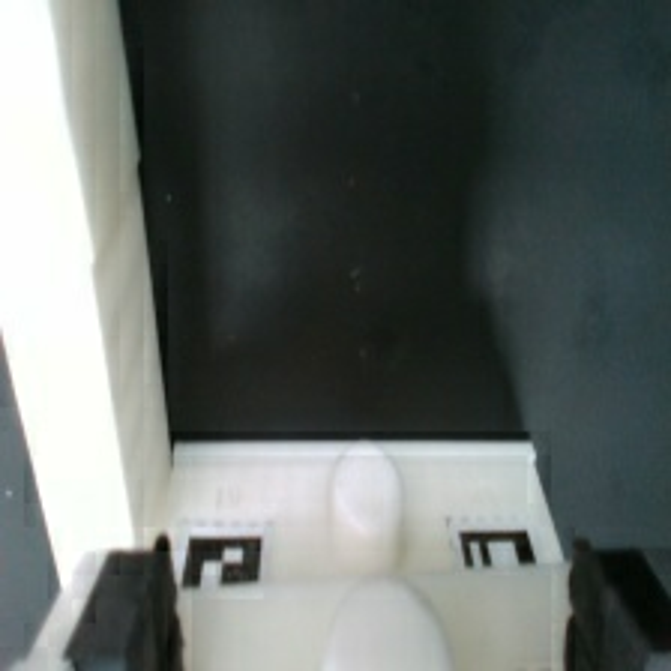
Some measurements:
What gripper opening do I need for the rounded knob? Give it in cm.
1.6 cm
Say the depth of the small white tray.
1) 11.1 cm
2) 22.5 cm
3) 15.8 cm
1
